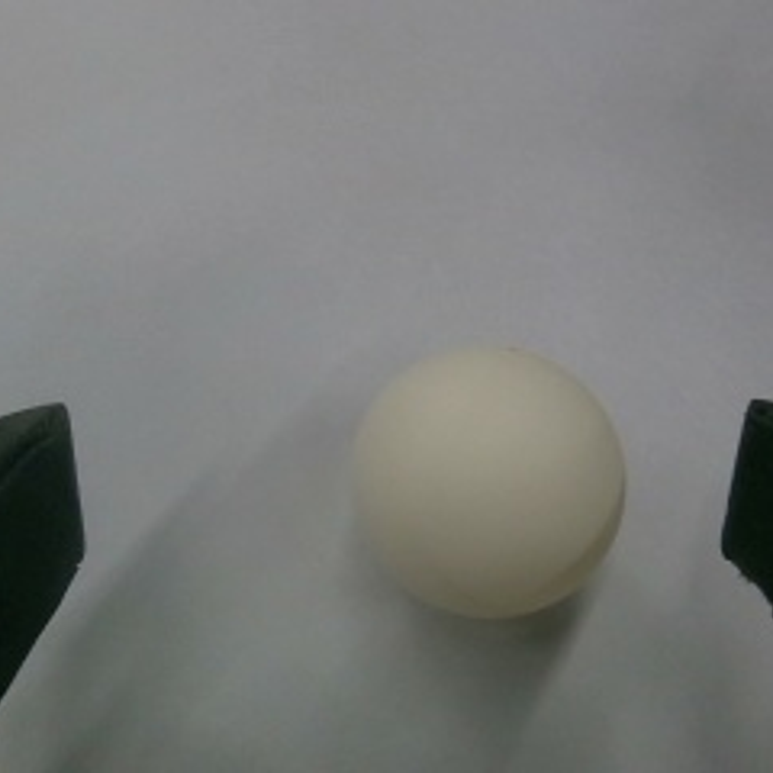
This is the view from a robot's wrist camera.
the cream-white ball at (491, 465)_width:
3.7 centimetres.
